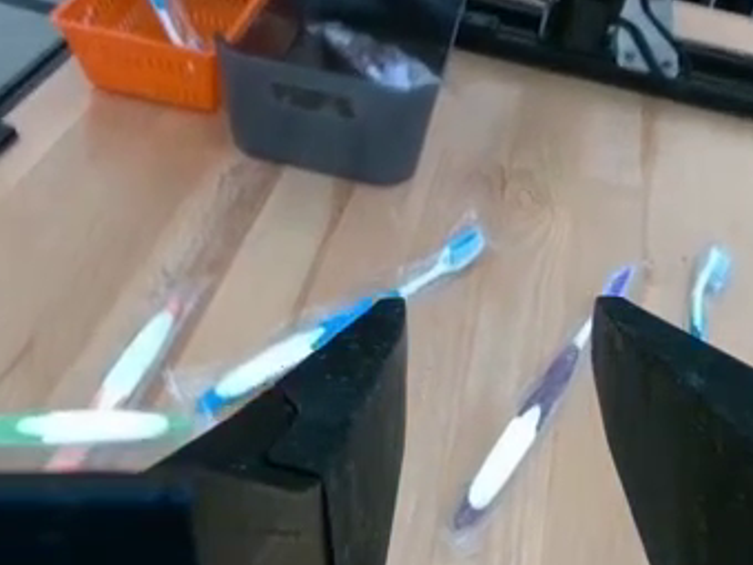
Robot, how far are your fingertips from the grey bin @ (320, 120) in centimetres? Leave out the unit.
33.6
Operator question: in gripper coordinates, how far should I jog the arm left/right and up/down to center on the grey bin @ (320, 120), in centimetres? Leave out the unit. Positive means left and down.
(+7.7, +4.9)
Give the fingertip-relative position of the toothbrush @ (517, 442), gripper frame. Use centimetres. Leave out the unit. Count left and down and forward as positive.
(-3.0, +16.7, +18.0)
